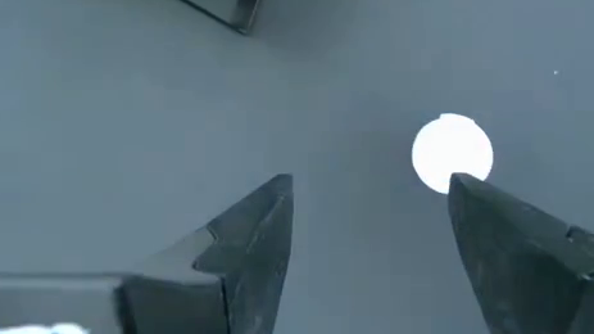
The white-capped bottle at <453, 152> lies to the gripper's right.
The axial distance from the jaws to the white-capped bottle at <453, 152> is 0.032 m.
